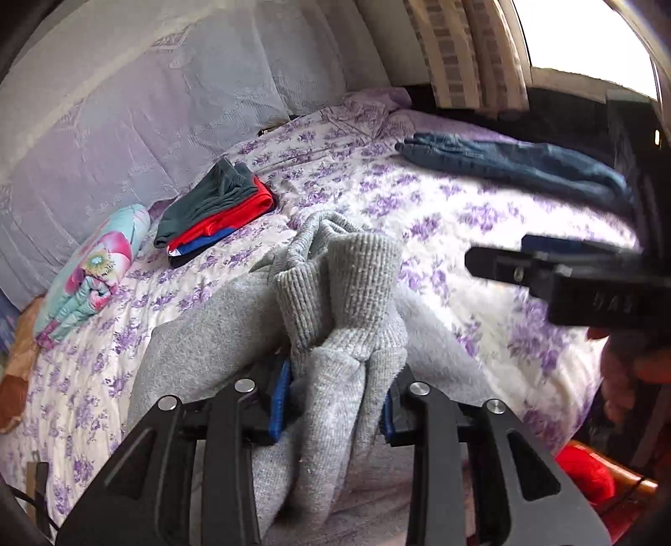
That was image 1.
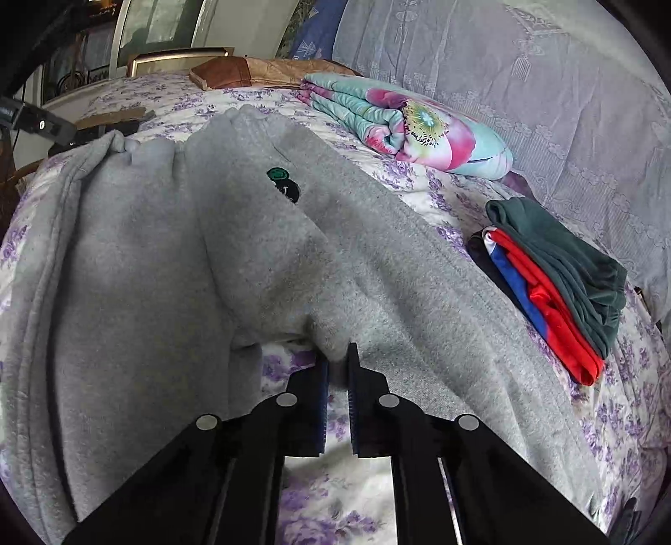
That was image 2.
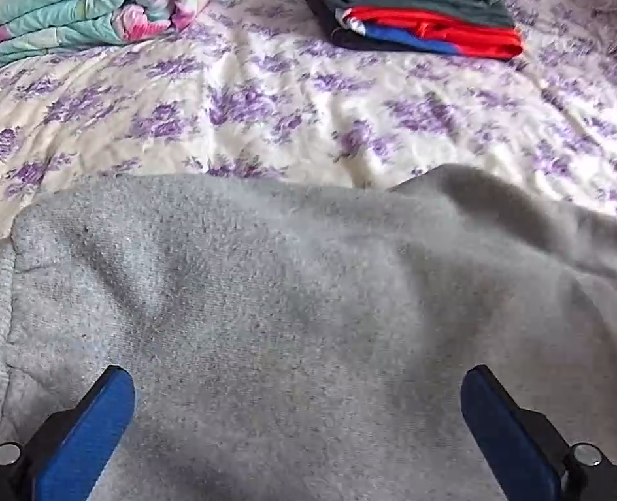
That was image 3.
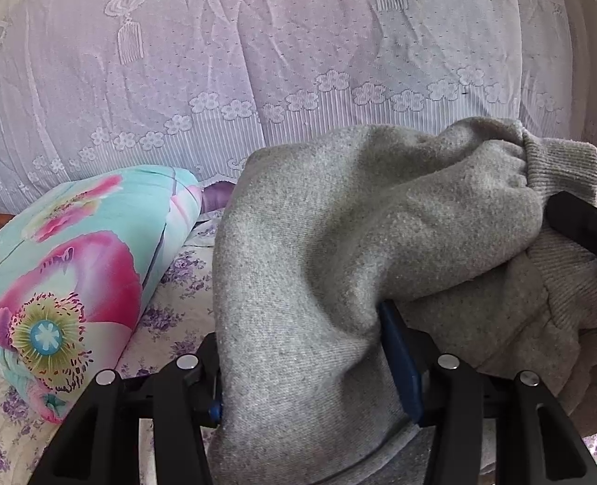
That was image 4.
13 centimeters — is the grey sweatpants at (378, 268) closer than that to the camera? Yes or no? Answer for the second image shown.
No
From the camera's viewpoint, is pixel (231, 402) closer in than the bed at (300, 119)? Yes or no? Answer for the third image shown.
Yes
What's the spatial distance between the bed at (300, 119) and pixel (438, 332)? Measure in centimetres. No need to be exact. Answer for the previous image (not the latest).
21 centimeters
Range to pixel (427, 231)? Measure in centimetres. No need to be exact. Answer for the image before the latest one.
18 centimeters
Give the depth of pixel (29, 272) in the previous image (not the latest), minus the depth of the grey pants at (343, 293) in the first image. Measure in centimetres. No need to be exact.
2 centimeters
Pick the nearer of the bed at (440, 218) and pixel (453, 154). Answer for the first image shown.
The bed at (440, 218)
